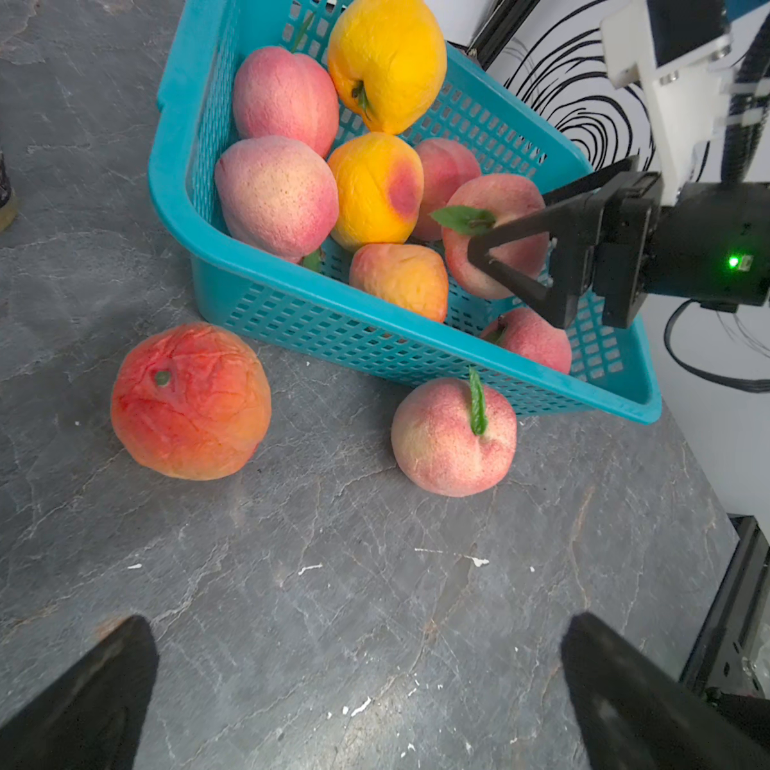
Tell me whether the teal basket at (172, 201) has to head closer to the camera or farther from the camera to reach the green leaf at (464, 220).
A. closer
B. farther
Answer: B
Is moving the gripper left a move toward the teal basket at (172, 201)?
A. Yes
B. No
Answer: A
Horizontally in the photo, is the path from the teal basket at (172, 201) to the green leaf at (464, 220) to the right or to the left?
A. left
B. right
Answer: B
